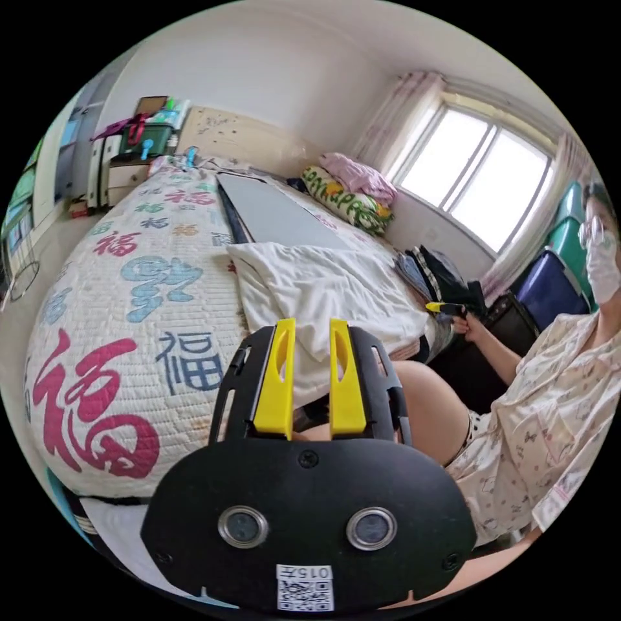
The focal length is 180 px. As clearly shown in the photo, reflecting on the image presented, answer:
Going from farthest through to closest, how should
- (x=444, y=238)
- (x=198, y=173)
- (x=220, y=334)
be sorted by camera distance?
(x=444, y=238) → (x=198, y=173) → (x=220, y=334)

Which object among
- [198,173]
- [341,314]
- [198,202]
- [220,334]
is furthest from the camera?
[198,173]

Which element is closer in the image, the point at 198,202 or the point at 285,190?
the point at 198,202

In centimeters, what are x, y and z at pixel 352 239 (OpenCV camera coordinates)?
(35.2, -67.4, 146.5)

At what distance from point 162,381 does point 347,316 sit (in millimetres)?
484

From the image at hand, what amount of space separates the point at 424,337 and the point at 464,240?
188.6cm

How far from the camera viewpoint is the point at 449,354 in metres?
1.28

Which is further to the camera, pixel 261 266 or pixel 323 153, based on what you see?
pixel 323 153

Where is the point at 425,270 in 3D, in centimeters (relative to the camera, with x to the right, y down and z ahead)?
(82.5, -33.9, 115.3)

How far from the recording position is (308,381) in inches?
14.21

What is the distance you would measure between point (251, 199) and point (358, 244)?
34.87 inches

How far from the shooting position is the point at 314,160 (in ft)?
8.56

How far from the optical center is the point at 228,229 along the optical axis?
25.82 inches

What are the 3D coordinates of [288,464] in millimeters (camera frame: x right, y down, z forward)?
(-7, 45, 45)

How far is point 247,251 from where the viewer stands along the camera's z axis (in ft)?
1.77

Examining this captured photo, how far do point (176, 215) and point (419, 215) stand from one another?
2.70m

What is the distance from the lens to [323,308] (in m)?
0.52

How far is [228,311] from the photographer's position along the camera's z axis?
40.8 cm

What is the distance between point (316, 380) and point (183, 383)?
25.5cm

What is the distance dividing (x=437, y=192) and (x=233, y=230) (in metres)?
3.02

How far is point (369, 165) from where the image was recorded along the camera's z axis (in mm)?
2346

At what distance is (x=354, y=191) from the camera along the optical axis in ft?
6.39

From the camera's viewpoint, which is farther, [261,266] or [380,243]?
[380,243]
